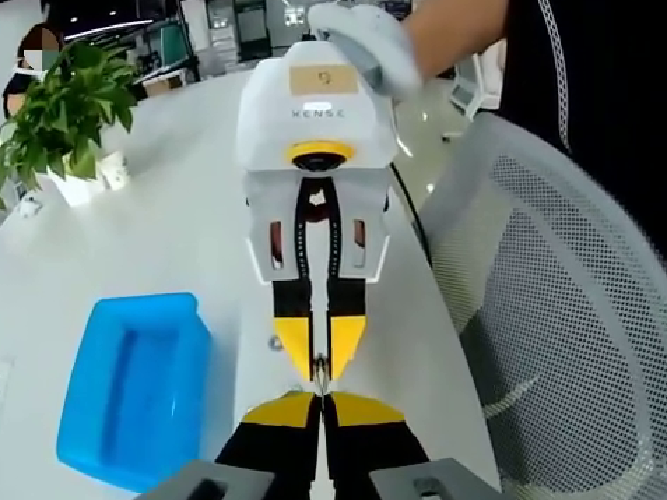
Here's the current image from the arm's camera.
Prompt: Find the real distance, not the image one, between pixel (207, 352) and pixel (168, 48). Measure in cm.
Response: approx 163.7cm

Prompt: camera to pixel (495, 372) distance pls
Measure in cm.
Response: It's roughly 22.7cm from the lens.

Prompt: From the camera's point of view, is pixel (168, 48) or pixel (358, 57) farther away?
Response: Pixel (168, 48) is further away.

